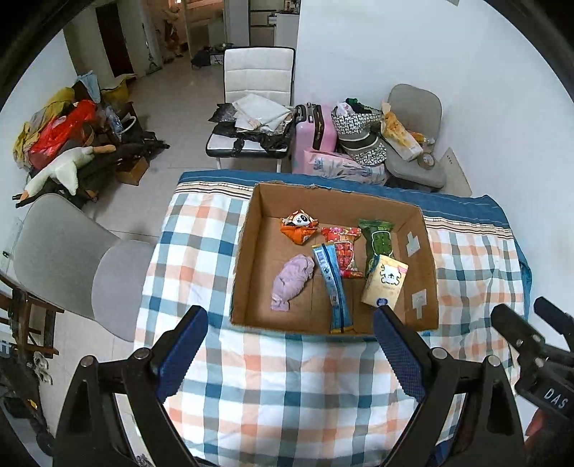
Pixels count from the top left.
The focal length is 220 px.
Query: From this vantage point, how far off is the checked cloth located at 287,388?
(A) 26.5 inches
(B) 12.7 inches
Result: B
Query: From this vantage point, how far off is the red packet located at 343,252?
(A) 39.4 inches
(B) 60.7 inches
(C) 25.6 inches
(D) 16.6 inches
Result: D
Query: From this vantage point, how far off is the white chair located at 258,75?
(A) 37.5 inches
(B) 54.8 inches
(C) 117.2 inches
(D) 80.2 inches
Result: A
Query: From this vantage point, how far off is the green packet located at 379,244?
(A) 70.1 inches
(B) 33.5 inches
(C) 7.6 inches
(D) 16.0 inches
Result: D
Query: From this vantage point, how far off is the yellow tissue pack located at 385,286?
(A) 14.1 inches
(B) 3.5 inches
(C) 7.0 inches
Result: A
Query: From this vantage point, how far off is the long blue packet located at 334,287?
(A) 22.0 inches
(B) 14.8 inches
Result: B
